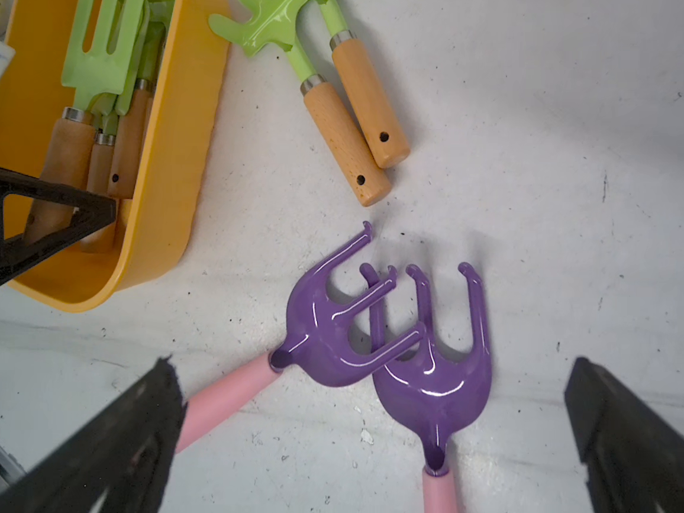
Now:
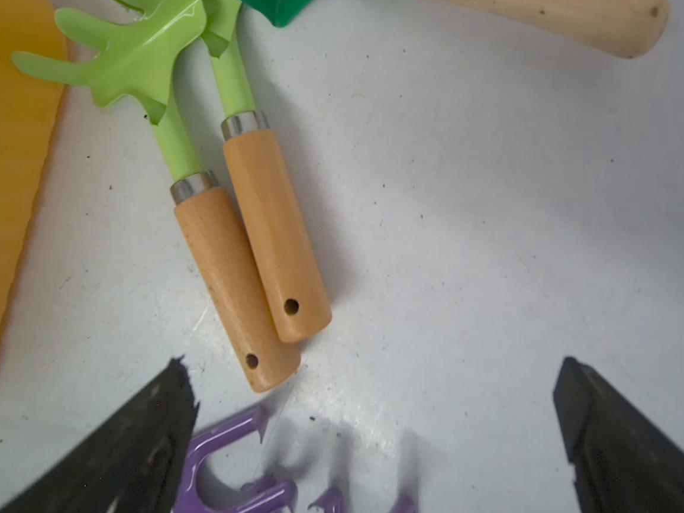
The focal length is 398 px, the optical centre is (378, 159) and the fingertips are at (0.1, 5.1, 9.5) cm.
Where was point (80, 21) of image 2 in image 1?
out of view
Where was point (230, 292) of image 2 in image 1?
[343, 138]
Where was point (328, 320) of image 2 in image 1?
[408, 152]
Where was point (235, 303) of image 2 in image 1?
[347, 145]
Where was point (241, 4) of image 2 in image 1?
out of view
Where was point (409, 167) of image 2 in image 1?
[452, 52]
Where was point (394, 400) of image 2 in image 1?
[459, 209]
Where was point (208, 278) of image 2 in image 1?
[328, 134]
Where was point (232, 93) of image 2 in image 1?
[335, 22]
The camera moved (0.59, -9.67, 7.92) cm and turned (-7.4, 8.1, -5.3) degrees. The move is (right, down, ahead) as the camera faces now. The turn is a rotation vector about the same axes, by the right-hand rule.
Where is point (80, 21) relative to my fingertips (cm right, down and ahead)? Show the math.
In image 1: out of view, so can't triangulate
Depth by eye ≈ 16.8 cm
Right of the camera ≈ -12.6 cm
Down from the camera ≈ -5.4 cm
Offset = (right, down, depth) − fingertips = (-12.6, -5.4, 16.8) − (0.1, 5.1, 9.5) = (-12.7, -10.5, 7.3) cm
If I closed now, would that point be between the fingertips? no
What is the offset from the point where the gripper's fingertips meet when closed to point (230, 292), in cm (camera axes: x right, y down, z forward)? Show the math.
In image 1: (343, 138)
Lens distortion: small
With the camera's turn undone = (343, 138) rotated by (7.4, -8.1, 5.3) degrees = (289, 79)
Shift in y = 79 − 292 = -213 px
Pixels from centre = 79 − 159 = -80 px
Depth = (focal length × move down − pixels from centre × move ahead) / shift = (398 × (-9.67) − (-80) × 7.92) / (-213) = (-3848.66 − (-633.6)) / (-213) = -3215.06 / (-213) = 15.1 cm
Right of the camera ≈ -5.6 cm
Down from the camera ≈ 4.7 cm
Offset = (right, down, depth) − fingertips = (-5.6, 4.7, 15.1) − (0.1, 5.1, 9.5) = (-5.7, -0.4, 5.6) cm
If I closed now, would that point be between the fingertips? no
